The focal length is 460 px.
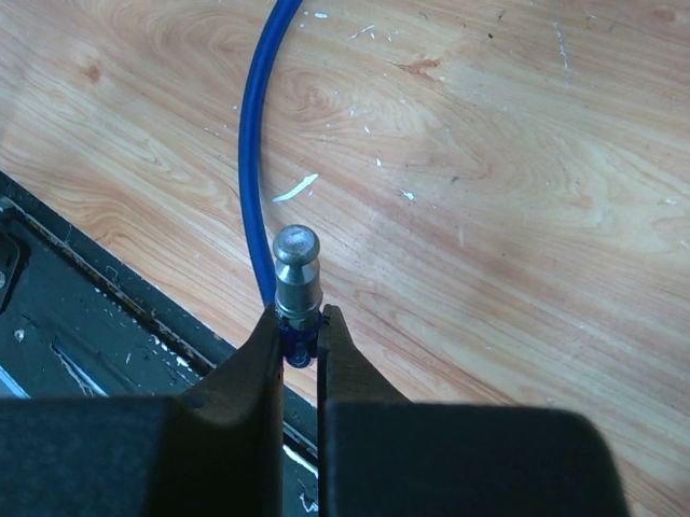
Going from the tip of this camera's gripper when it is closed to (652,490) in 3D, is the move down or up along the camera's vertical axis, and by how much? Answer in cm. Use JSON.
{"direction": "down", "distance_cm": 8.7}

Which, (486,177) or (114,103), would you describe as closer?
(486,177)

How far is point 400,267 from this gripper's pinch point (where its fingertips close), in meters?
0.121

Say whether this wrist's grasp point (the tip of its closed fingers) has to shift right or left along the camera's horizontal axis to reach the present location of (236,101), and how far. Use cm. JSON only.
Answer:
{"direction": "left", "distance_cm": 6.0}

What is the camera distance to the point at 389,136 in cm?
26.4

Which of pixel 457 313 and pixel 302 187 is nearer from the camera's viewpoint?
pixel 457 313

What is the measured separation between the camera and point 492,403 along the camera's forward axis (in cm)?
23.6

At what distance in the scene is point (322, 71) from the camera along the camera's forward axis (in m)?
0.280

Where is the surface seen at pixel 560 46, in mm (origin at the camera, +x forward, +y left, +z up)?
(231, -106, 105)

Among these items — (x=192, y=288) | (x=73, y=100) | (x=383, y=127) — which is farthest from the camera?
(x=73, y=100)

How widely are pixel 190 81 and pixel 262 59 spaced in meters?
0.063

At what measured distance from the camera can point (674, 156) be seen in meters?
0.213

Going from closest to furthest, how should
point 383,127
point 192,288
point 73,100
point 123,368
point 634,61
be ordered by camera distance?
point 634,61 → point 383,127 → point 192,288 → point 123,368 → point 73,100

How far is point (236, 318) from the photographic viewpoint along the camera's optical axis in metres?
0.302

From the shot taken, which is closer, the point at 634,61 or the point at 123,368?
the point at 634,61

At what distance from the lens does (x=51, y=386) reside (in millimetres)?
365

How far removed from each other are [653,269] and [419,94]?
0.145 meters

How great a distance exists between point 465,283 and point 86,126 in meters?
0.313

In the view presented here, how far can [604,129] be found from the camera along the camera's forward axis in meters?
0.224

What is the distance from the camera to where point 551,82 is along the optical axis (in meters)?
0.232

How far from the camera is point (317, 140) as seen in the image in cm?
28.1

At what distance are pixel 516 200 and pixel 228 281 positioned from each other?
0.183 metres

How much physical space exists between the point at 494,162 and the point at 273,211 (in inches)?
5.27

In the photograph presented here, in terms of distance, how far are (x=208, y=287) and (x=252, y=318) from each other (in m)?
0.041

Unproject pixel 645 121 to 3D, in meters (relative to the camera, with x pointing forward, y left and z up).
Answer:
(0.218, -0.139, 0.064)

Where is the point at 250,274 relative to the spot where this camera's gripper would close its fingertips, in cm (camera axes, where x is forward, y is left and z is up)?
(14.9, 4.9, 0.9)

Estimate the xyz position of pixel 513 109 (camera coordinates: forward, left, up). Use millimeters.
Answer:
(239, -86, 76)
